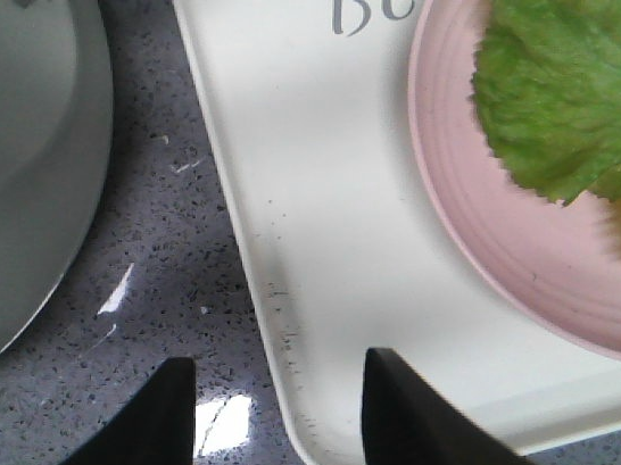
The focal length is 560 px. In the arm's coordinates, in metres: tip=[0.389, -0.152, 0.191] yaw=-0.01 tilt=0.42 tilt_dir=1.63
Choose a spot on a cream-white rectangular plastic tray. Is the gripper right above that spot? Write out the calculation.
Cream-white rectangular plastic tray: pixel (353, 264)
Where the gripper would land: (276, 333)
Error right in the picture ≈ 0.031 m
Error up in the picture ≈ 0.028 m
Picture right, in the arm's axes = (cos(yaw), sin(yaw)) = (cos(-0.01), sin(-0.01)) = (1.000, -0.010)
Picture up, in the arm's axes = (-sin(yaw), cos(yaw)) = (0.010, 1.000)
Move = error right · picture right + error up · picture up = 0.031 · (1.000, -0.010) + 0.028 · (0.010, 1.000) = (0.031, 0.028) m
Target = tip + move = (0.389, -0.152) + (0.031, 0.028) = (0.420, -0.124) m
Length of the move = √(0.031² + 0.028²) = 0.042 m
Lined up (within 0.02 m)? 0.042 ≥ 0.02, so no
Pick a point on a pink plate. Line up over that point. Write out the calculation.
Pink plate: pixel (557, 260)
Where the gripper would land: (276, 333)
Error right in the picture ≈ 0.115 m
Error up in the picture ≈ 0.031 m
Picture right, in the arm's axes = (cos(yaw), sin(yaw)) = (cos(-0.01), sin(-0.01)) = (1.000, -0.010)
Picture up, in the arm's axes = (-sin(yaw), cos(yaw)) = (0.010, 1.000)
Move = error right · picture right + error up · picture up = 0.115 · (1.000, -0.010) + 0.031 · (0.010, 1.000) = (0.115, 0.030) m
Target = tip + move = (0.389, -0.152) + (0.115, 0.030) = (0.504, -0.122) m
Length of the move = √(0.115² + 0.030²) = 0.119 m
Lined up to begin with (within 0.02 m)? 0.119 ≥ 0.02, so no
